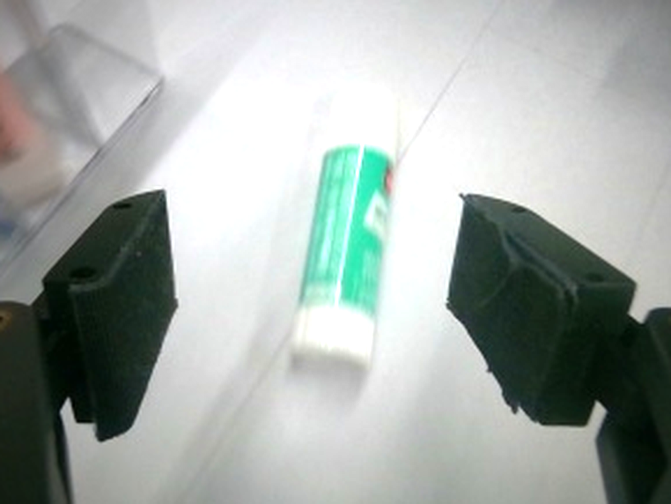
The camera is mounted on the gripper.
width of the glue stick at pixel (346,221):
23 mm
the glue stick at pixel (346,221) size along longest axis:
104 mm
